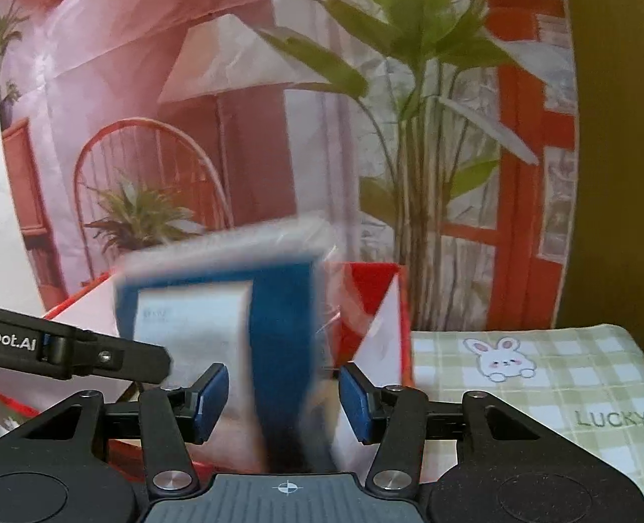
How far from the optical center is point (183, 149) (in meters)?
0.555

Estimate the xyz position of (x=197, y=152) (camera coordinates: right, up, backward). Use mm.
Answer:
(-193, 175, -550)

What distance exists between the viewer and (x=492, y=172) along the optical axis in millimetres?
429

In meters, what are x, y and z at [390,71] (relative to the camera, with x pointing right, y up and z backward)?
(0.091, 0.239, -0.424)

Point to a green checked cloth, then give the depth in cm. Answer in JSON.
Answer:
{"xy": [550, 409], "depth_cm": 29.4}

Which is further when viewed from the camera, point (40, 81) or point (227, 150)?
point (40, 81)

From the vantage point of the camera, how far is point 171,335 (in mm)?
130

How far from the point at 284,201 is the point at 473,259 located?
27.9 centimetres

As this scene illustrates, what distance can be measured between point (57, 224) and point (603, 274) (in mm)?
1085

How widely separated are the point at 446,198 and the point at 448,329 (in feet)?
0.607

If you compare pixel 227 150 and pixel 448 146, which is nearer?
pixel 448 146

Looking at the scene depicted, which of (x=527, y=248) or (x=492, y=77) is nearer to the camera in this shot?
(x=492, y=77)

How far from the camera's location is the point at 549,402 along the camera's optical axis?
0.303 metres

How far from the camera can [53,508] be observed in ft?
0.120

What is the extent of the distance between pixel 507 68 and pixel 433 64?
0.313 ft

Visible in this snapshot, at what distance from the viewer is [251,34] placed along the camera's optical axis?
0.451 metres

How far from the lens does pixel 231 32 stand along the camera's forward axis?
1.497 feet

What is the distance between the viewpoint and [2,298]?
0.868 m
